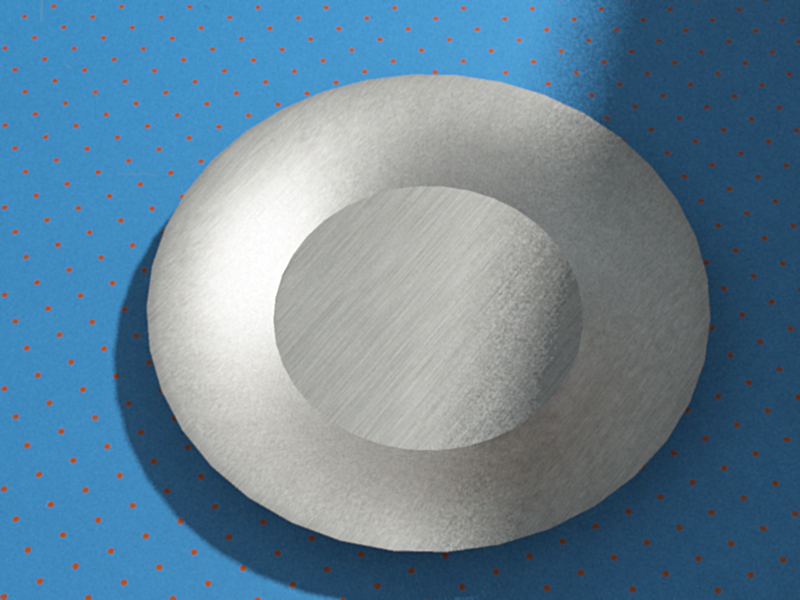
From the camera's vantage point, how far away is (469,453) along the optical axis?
18.59 inches

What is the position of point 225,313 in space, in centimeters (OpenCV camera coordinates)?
(-5.0, 0.4, 49.2)

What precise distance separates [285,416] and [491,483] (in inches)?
2.39

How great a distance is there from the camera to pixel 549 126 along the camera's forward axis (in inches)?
20.56

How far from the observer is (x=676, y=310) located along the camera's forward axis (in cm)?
48.7

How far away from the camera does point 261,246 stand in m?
0.507

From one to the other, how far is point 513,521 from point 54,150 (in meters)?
0.194

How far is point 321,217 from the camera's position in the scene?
51.6cm

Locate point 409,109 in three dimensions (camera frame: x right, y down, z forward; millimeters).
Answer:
(3, -59, 527)

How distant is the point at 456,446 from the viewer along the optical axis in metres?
0.475

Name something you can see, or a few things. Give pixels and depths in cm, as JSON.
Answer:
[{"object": "plate", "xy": [428, 312], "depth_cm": 49.8}]

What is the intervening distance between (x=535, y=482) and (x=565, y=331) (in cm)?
5.4

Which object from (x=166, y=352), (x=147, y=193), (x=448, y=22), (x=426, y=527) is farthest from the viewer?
(x=448, y=22)

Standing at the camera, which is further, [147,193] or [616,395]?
[147,193]

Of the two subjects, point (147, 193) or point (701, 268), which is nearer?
point (701, 268)

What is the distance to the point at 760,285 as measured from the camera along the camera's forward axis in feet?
1.661

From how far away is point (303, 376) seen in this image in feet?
1.600

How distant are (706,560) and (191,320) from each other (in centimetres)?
15.8
